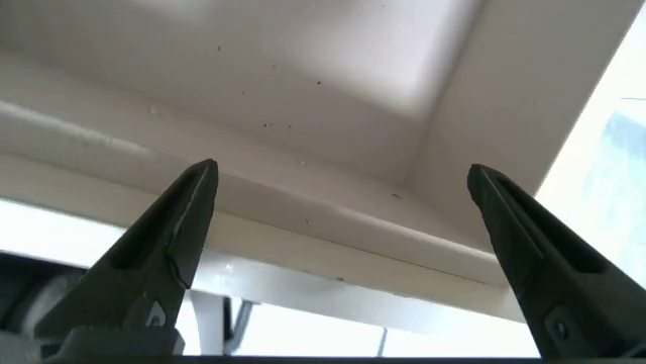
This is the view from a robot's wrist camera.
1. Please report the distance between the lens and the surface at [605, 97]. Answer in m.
0.162 m
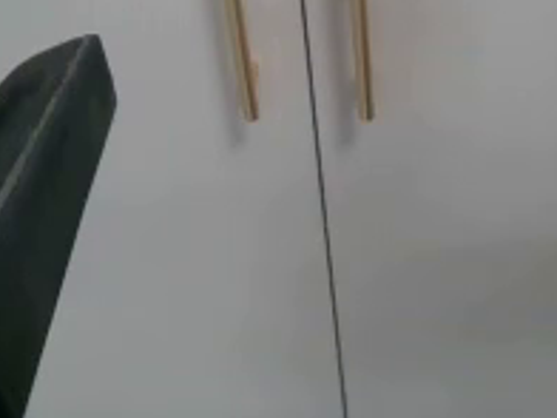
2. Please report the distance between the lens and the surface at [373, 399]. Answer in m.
0.918 m
